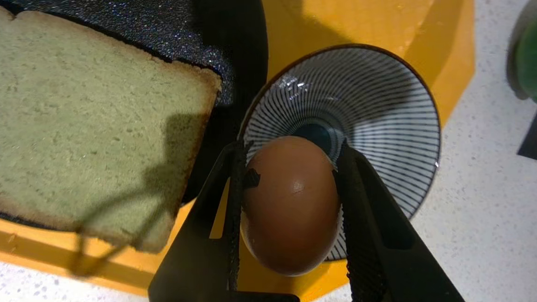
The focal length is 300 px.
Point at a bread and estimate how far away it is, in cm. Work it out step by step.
Location: (87, 113)
Opposite edges: (31, 220), (96, 31)
Size in pixels = sqrt((96 - 31)**2 + (220 - 31)**2) = 200 px
True size ~ 10.5 cm
Distance = focal length * true size / size in pixels = 300 * 10.5 / 200 = 15.8 cm
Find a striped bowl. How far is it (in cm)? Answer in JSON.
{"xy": [349, 96], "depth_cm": 17.6}
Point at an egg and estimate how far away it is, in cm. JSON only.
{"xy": [292, 205], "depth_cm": 10.6}
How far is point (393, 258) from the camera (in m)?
0.076
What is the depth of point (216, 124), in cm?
17.3
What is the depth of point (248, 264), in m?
0.225
